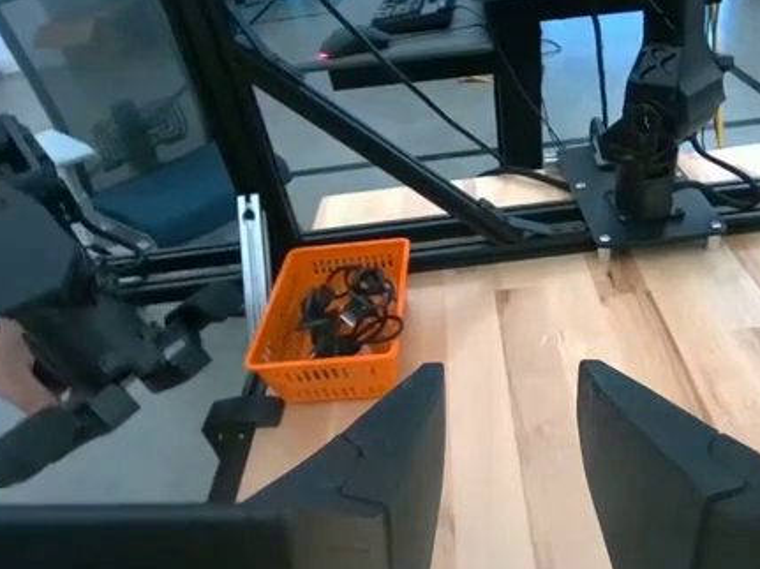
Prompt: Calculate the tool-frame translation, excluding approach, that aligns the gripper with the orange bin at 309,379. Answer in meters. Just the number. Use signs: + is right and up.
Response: -0.125, -0.158

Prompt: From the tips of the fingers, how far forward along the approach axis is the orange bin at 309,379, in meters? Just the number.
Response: 0.278

